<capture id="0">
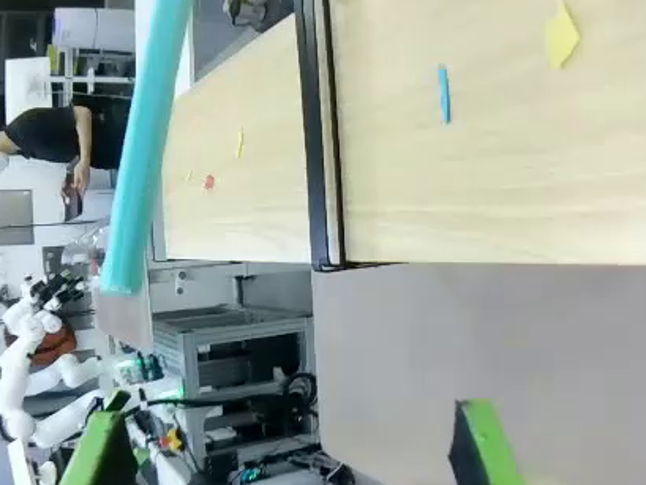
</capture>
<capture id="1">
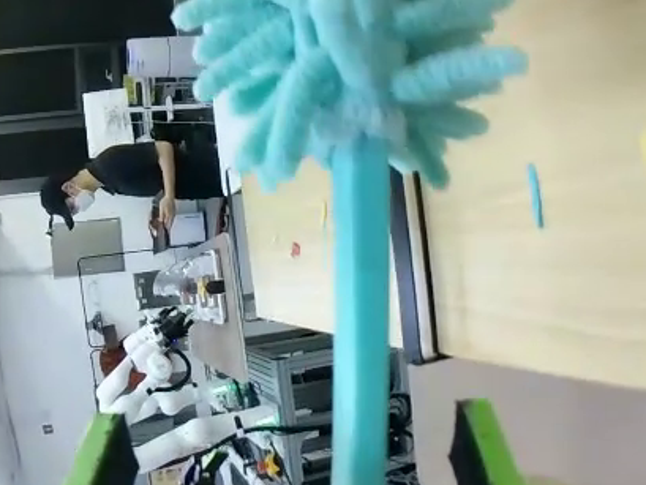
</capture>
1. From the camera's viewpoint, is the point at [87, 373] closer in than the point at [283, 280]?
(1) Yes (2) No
(2)
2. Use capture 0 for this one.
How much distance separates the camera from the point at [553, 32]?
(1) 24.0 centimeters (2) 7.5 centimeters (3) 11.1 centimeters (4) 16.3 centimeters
(1)
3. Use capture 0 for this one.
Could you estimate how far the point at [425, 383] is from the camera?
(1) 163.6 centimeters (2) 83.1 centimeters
(2)
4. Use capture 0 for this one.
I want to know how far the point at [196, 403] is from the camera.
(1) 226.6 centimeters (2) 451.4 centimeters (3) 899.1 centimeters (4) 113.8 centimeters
(1)
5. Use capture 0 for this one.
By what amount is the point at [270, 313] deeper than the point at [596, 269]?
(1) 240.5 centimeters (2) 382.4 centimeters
(1)
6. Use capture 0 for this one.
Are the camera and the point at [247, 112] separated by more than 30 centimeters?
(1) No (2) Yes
(2)
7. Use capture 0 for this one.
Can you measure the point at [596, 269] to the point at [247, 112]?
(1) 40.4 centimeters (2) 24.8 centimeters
(1)
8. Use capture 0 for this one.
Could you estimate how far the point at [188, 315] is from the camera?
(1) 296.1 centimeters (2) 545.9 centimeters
(1)
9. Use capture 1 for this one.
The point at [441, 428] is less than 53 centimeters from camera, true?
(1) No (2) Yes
(1)
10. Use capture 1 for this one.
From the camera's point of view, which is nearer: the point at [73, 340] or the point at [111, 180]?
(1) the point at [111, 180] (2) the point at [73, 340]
(1)
